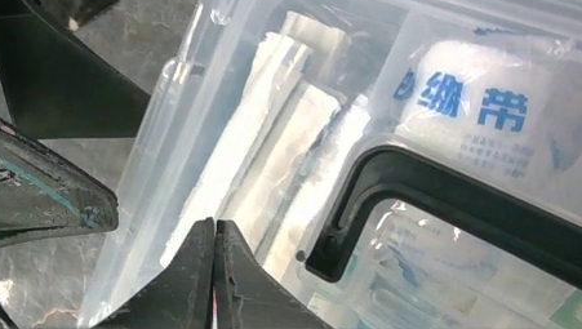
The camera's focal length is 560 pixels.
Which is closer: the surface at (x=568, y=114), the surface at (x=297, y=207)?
the surface at (x=568, y=114)
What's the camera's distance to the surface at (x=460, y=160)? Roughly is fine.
0.14 meters
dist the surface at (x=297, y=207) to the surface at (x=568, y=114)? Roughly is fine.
0.07 meters
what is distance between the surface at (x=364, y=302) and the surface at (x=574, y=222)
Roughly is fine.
0.05 meters
